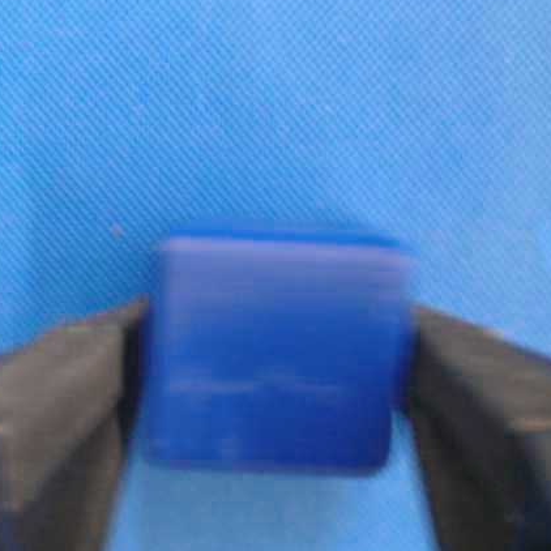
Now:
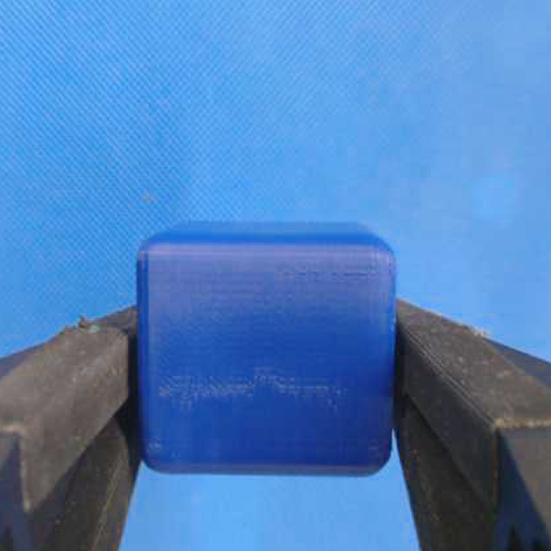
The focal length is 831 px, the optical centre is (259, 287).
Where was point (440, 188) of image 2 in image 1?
[494, 228]
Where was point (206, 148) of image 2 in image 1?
[194, 169]
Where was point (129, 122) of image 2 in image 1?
[95, 132]
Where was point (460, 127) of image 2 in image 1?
[520, 150]
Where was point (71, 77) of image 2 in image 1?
[20, 73]
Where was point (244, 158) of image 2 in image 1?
[243, 183]
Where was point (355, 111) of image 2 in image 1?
[387, 127]
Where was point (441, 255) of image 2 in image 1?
[494, 313]
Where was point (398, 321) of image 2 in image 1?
moved
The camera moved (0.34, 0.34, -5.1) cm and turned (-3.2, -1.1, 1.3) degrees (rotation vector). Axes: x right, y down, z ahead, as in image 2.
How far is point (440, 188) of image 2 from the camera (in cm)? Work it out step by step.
Match in image 1: (494, 228)
Lens distortion: small
With the camera's turn undone = (494, 228) rotated by (3.2, 1.1, -1.3) degrees = (511, 175)
Disparity in x = 511 - 440 = 71 px
Pixels from centre = 511 - 259 = 252 px
Depth = (focal length * move right - pixels from centre * move ahead) / disparity = (831 * 0.34 - 252 * (-5.1)) / 71 = (282.54 - (-1285.2)) / 71 = 1567.74 / 71 = 22.1 cm
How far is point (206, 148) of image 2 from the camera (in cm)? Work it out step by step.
Match in image 1: (194, 169)
Lens distortion: small
With the camera's turn undone = (194, 169) rotated by (3.2, 1.1, -1.3) degrees = (206, 123)
Disparity in y = 123 - 148 = -25 px
Pixels from centre = 123 - 287 = -164 px
Depth = (focal length * move down - pixels from centre * move ahead) / disparity = (831 * 0.34 - (-164) * (-5.1)) / (-25) = (282.54 - 836.4) / (-25) = -553.86 / (-25) = 22.2 cm
